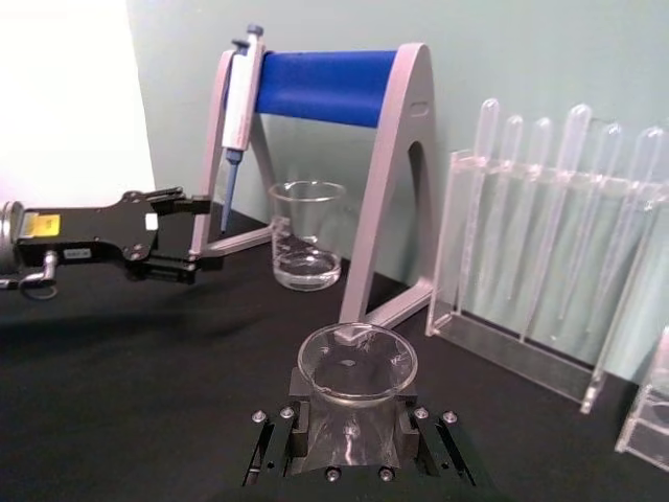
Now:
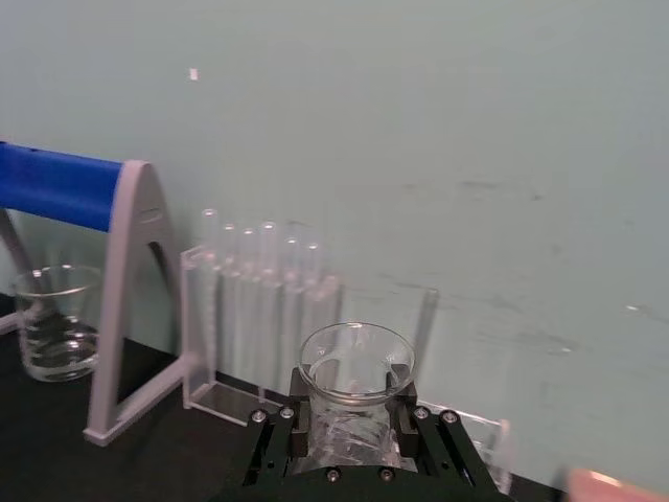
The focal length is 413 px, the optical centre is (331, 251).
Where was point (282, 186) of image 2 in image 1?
[586, 72]
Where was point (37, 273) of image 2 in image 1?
[287, 186]
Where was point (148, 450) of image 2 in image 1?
hidden
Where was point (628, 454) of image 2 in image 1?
out of view
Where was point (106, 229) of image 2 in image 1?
[372, 124]
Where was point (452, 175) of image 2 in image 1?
out of view
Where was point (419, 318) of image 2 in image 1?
out of view
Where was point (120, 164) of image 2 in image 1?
[394, 51]
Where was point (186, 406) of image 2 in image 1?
[428, 332]
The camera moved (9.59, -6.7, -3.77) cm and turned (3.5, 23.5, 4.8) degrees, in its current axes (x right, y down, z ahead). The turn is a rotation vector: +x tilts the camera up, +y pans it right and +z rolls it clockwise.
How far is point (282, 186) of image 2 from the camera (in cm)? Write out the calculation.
Same point in image 1: (586, 72)
Lens distortion: small
Corrected for the turn = (586, 72) rotated by (-3.5, -23.5, -4.8) degrees = (376, 112)
Disparity in x = 376 − 282 = 94 px
Pixels from centre = 376 − 331 = 45 px
Depth = (focal length × move right − pixels from centre × move ahead) / disparity = (413 × 9.59 − 45 × (-3.77)) / 94 = (3960.67 − (-169.65)) / 94 = 4130.32 / 94 = 43.9 cm
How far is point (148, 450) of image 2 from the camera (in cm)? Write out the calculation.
Same point in image 1: hidden, so can't triangulate
Depth ≈ 40.5 cm
